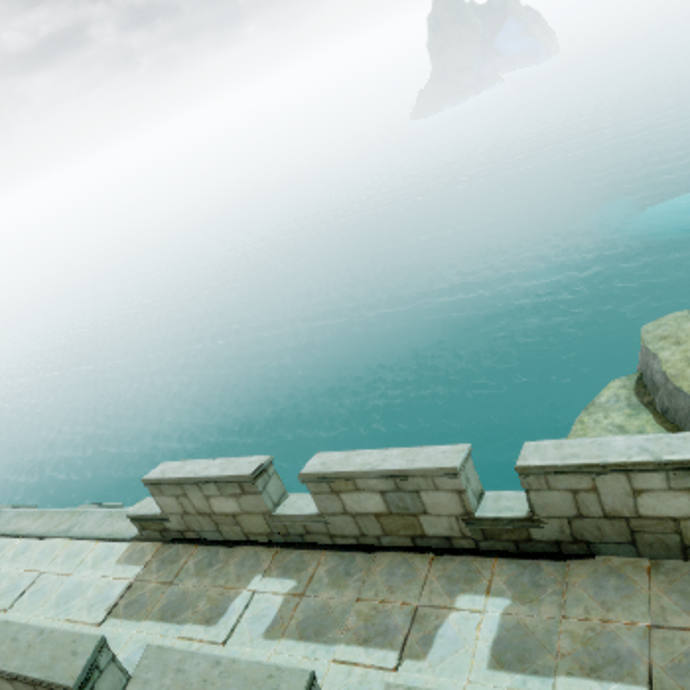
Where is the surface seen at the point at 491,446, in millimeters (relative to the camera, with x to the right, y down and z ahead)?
(14242, 10200, 63365)

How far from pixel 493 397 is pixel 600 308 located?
14624 mm

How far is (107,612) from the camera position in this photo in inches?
394

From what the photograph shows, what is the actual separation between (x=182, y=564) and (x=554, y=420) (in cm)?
5866

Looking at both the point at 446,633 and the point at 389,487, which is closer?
the point at 446,633

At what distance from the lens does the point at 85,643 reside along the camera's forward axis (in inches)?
293

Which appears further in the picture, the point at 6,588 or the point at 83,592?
the point at 6,588

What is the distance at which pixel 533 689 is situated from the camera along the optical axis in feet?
21.6

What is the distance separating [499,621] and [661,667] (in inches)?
65.6

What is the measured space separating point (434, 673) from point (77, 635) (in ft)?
14.2

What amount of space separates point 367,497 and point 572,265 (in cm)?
7281

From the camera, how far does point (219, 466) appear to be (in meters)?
10.1

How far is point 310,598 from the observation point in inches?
344

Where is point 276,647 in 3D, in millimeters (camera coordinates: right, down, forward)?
(-917, 3976, 8189)

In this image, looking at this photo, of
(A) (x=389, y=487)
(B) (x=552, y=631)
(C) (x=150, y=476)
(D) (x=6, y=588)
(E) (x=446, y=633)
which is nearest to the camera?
(B) (x=552, y=631)

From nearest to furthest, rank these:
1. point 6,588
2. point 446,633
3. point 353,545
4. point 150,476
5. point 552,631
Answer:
point 552,631, point 446,633, point 353,545, point 150,476, point 6,588

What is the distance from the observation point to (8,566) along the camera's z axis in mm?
12427

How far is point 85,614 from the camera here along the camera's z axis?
1015cm

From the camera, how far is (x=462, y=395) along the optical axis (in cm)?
6661

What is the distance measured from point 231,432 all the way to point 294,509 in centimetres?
6576

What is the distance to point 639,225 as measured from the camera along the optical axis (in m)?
75.4

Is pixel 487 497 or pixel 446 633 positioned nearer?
pixel 446 633

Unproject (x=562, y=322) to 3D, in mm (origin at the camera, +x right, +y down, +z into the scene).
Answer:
(23132, -2252, 69563)
